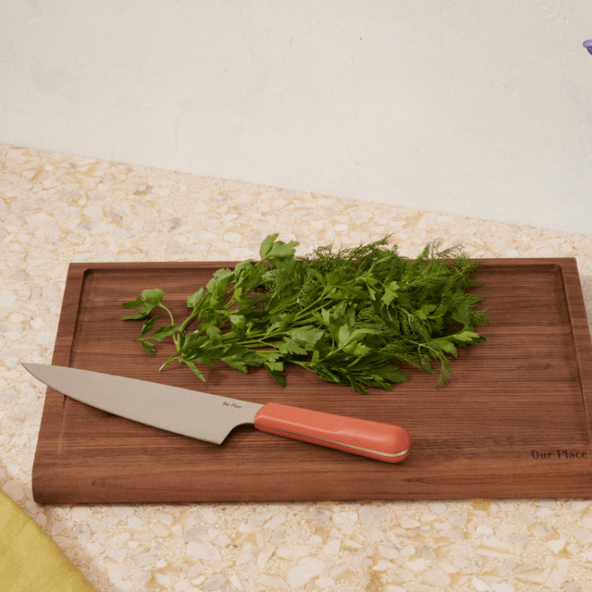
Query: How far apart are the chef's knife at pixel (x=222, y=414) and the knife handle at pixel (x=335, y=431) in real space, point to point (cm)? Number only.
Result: 9.8
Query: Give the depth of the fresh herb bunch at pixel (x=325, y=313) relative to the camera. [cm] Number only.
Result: 96.4
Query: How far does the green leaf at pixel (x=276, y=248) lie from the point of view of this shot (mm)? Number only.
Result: 1017
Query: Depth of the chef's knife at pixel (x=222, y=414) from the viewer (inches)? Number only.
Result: 36.5
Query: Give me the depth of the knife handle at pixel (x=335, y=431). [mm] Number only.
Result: 897
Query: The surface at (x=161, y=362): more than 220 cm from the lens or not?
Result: No.
